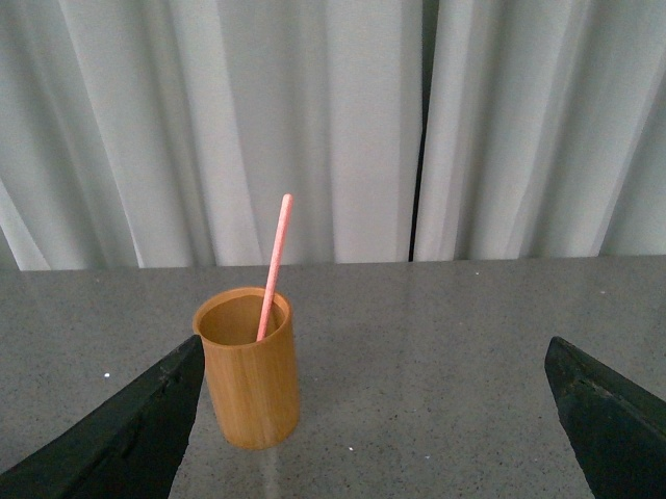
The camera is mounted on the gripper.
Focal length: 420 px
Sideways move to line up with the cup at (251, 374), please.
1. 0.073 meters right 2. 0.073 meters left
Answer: 2.
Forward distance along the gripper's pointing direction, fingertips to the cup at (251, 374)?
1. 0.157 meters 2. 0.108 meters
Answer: 1.
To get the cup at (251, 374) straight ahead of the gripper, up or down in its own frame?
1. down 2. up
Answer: 1.
